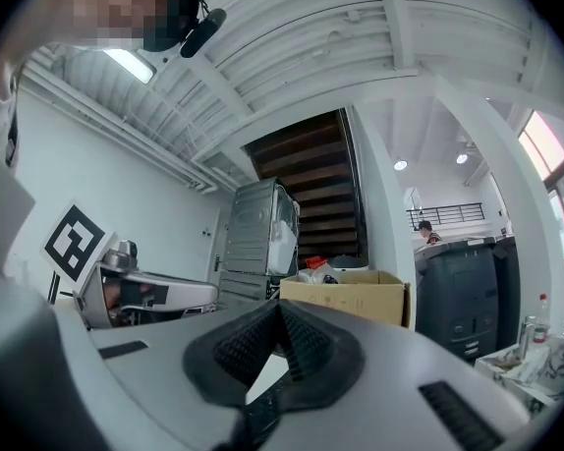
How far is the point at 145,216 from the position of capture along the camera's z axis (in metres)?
1.79

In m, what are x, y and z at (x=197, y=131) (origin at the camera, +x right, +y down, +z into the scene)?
(-1.189, -1.347, 1.727)

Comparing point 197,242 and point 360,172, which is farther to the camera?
point 197,242

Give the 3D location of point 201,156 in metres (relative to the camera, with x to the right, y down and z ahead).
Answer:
(-1.130, -0.977, 1.834)

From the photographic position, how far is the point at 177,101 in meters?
1.26

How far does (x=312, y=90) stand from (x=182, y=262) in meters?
2.99

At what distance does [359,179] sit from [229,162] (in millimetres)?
2143

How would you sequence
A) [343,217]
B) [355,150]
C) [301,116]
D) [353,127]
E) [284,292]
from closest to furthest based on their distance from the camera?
[284,292]
[301,116]
[353,127]
[355,150]
[343,217]

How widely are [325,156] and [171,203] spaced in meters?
2.51

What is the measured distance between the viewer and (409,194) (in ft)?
19.68

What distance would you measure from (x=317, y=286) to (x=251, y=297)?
0.66 meters

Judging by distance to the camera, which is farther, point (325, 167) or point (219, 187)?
point (219, 187)

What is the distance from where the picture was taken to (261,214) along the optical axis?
123.5cm

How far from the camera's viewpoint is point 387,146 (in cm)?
420.2

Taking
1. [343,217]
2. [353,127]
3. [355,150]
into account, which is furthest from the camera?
[343,217]

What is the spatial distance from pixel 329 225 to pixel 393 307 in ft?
6.40

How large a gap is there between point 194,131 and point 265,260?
6.797ft

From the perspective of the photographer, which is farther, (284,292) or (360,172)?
(360,172)

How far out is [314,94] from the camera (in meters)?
1.11

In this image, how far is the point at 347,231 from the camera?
2.36 m

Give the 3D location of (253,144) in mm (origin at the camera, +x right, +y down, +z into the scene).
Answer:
(-392, -1144, 1930)

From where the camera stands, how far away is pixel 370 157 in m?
1.05

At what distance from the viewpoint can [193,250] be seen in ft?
7.99
